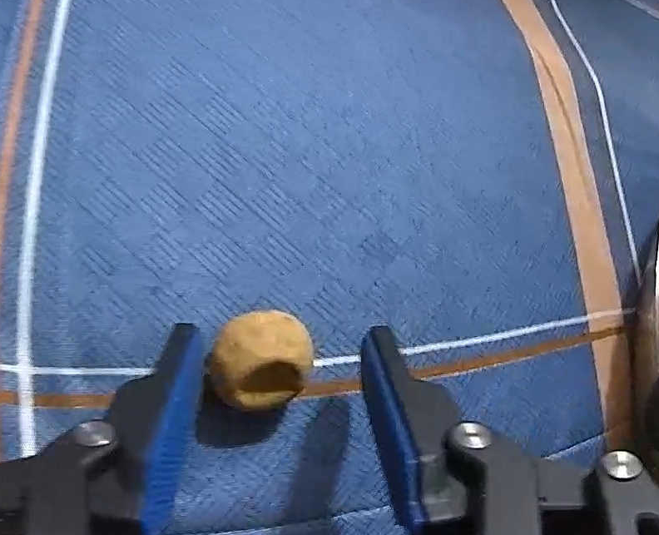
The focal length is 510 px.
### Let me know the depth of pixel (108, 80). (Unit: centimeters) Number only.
13.7

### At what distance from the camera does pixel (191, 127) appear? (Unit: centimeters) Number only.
14.3

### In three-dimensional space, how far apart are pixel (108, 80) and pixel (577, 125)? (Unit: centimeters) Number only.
19.2

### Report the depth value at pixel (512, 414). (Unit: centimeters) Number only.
15.6

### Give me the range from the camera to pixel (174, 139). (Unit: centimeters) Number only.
14.0

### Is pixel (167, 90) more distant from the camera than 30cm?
No

